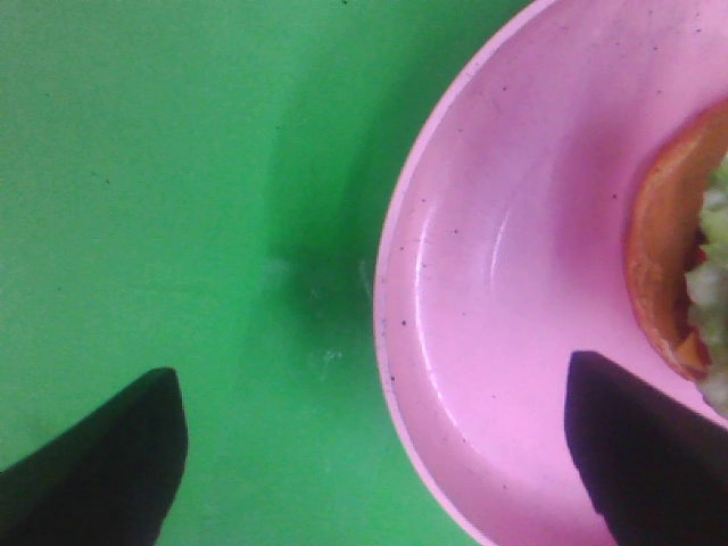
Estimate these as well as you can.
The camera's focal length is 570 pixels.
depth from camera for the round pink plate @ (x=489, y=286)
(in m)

0.19 m

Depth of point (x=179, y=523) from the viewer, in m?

0.21 m

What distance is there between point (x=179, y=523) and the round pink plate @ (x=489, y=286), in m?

0.14 m

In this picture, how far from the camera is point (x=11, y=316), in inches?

7 in

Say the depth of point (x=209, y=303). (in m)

0.19 m

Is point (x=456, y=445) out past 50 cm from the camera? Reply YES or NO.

NO

